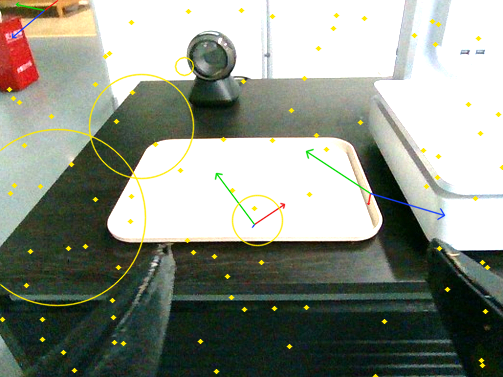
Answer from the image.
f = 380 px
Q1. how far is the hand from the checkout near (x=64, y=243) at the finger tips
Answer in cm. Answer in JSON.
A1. {"result_cm": 38.9}

